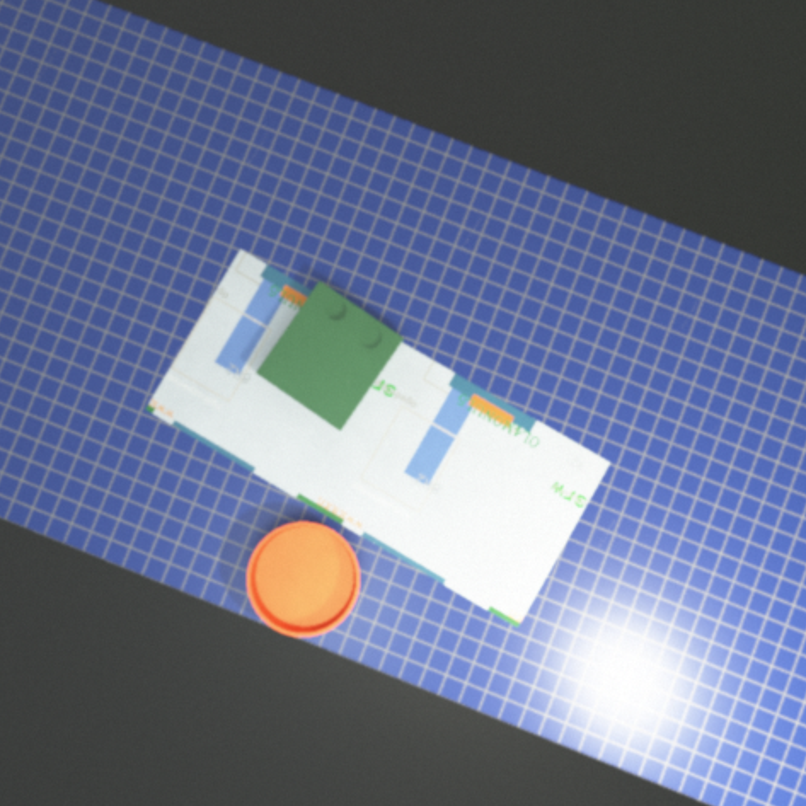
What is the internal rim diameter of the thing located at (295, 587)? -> 12.1 centimetres
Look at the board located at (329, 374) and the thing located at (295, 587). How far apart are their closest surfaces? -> 10.9 centimetres
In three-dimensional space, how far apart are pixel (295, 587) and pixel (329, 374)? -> 25.1 centimetres
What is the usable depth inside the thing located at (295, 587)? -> 1.9 centimetres
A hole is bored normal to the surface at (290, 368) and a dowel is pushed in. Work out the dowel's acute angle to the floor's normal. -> 0°
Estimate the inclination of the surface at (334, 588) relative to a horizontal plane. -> 0°
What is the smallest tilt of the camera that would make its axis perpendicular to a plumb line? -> 89°
